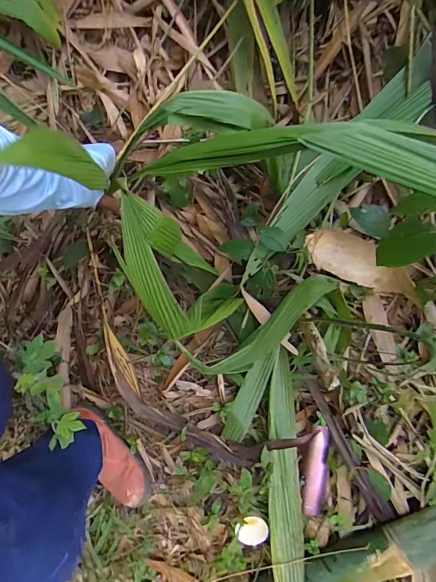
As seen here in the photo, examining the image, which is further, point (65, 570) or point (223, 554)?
point (223, 554)

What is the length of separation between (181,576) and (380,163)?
3.346ft

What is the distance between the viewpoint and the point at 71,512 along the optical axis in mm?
564

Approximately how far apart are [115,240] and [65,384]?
1.532ft

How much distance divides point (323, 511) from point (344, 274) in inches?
23.46

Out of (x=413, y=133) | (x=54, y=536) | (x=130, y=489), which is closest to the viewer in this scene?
(x=413, y=133)

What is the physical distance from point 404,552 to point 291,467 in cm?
28.9

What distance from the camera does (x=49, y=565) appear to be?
50.3 centimetres

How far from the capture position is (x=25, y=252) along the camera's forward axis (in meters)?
0.906

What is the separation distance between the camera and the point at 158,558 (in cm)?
94.2

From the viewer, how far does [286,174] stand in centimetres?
82.6

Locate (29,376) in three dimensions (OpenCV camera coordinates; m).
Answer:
(-0.300, 0.136, 0.598)

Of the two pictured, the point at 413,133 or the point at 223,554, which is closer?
the point at 413,133

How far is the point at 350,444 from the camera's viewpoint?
2.866 feet

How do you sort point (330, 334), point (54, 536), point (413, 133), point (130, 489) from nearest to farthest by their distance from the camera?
point (413, 133)
point (54, 536)
point (330, 334)
point (130, 489)

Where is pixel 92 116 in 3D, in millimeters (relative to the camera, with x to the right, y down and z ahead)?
(-292, -407, 874)

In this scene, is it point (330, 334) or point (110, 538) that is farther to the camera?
point (110, 538)

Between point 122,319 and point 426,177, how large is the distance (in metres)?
0.720

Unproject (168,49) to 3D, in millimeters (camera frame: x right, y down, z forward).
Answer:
(-110, -532, 826)

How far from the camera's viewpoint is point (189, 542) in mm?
924

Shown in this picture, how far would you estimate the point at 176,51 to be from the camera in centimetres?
82.6

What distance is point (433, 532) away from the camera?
2.633 ft

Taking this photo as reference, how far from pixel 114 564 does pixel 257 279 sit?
81.2 centimetres
